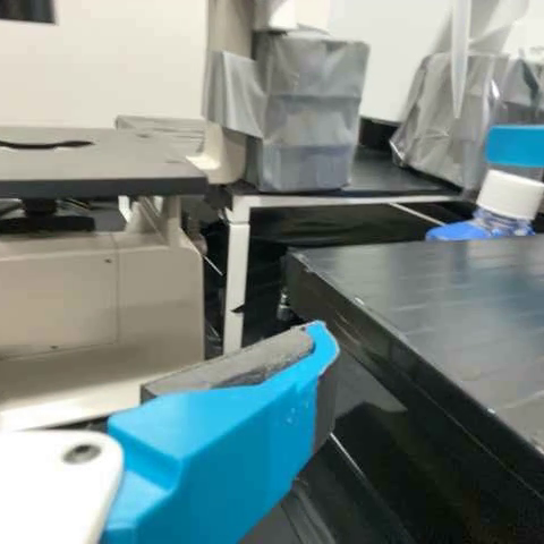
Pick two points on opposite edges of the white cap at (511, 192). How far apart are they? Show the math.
Physical size ≈ 3.1 cm
Edges: (505, 216), (516, 175)
Size in pixels = √((516 − 505)² + (216 − 175)²) = 42 px
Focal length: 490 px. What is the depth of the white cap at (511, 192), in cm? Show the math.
Distance = focal length × physical size ÷ size in pixels = 490 × 3.1 ÷ 42 = 36.2 cm
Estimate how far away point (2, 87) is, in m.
0.86
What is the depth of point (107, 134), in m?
0.41
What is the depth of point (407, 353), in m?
0.18
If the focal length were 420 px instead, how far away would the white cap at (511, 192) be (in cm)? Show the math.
Distance = focal length × physical size ÷ size in pixels = 420 × 3.1 ÷ 42 = 31.0 cm
